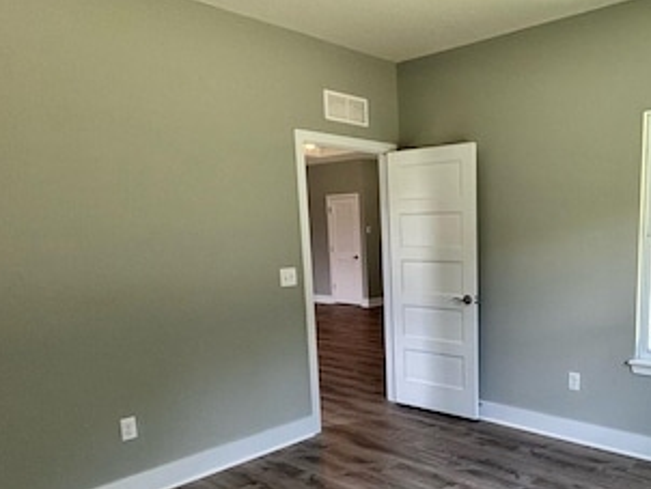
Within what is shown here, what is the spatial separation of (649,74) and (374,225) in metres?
6.47

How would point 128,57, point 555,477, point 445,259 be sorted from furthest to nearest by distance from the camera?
point 445,259 > point 128,57 > point 555,477

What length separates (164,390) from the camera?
330 cm

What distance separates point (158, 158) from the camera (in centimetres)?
336

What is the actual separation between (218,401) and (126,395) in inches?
21.0

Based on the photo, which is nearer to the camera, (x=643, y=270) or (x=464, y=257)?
(x=643, y=270)

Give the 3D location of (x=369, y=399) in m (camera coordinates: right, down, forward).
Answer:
(0.41, 1.35, 4.58)

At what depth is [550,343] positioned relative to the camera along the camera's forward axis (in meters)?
3.40

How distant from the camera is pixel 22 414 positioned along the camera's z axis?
2901 millimetres

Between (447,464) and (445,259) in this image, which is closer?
(447,464)

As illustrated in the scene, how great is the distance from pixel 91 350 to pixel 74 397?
0.25 m

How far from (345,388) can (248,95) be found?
2.60m

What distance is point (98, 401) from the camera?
3.09 m

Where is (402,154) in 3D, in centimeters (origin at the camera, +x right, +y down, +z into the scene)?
(64, -67, 428)

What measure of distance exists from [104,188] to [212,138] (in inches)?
26.5

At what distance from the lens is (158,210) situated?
335cm

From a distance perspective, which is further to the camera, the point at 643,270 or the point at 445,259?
the point at 445,259

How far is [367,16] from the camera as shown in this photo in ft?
11.7

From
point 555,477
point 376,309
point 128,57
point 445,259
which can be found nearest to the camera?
point 555,477

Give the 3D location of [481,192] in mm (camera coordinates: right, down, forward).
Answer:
(1146, -360, 3831)

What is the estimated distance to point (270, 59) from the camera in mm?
3799

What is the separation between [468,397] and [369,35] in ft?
8.62

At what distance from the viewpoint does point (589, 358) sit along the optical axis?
10.4 feet
